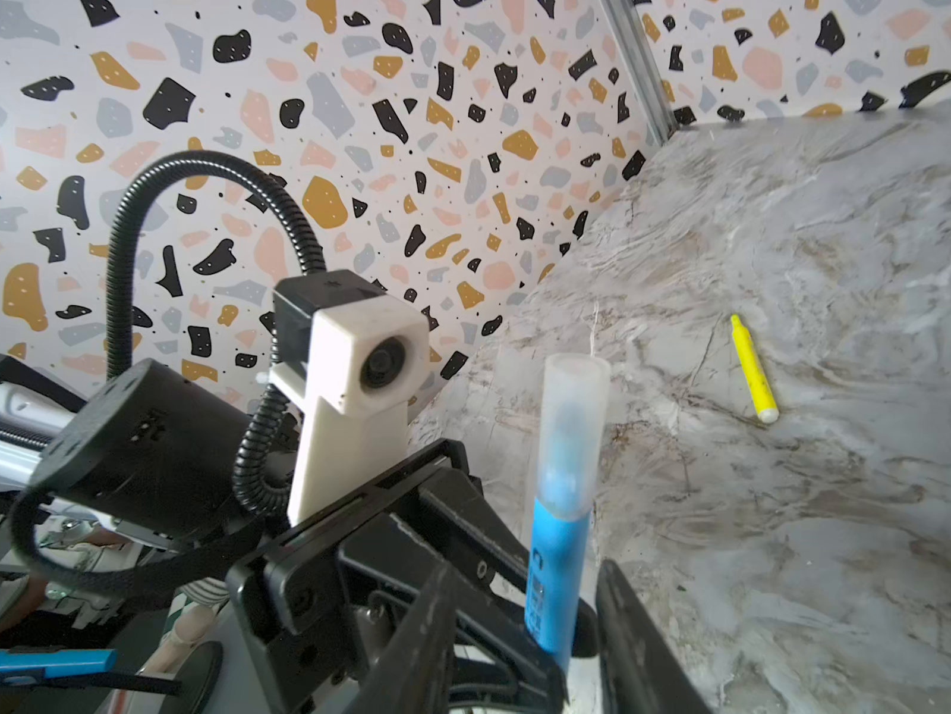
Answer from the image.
Is the horizontal gap from the yellow pen @ (x=742, y=338) to the right edge bigger than half the image width?
Answer:
No
If you cropped inward from the left edge of this photo, which would be cut off first, the yellow pen @ (x=742, y=338) or the translucent pen cap @ (x=575, y=390)?
Answer:
The translucent pen cap
Moving at the same steady speed straight from the camera, which could the gripper reach first, the yellow pen @ (x=742, y=338) or the translucent pen cap @ (x=575, y=390)?
Answer:
The translucent pen cap
